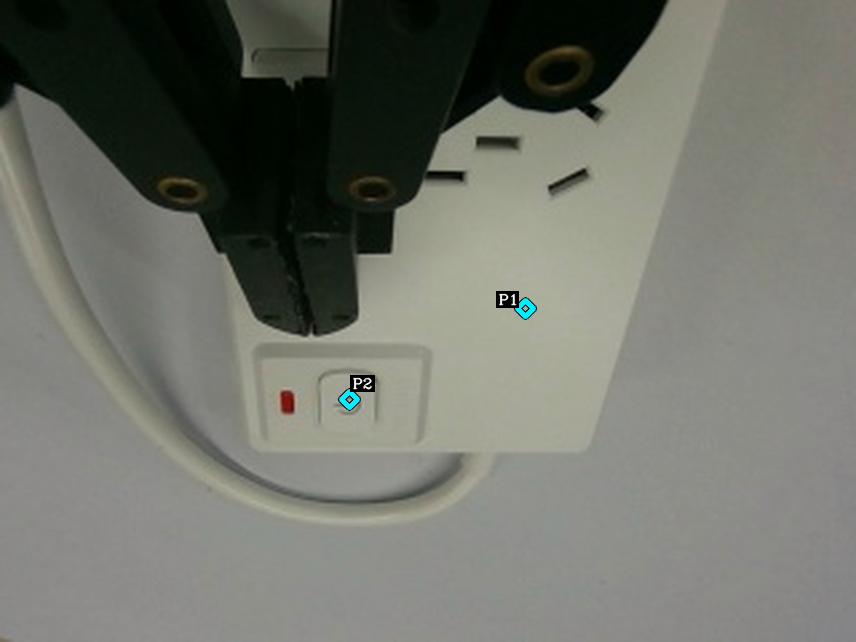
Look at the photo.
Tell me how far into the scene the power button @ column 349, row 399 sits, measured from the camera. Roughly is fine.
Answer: 5in
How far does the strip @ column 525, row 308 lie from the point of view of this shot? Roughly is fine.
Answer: 5in
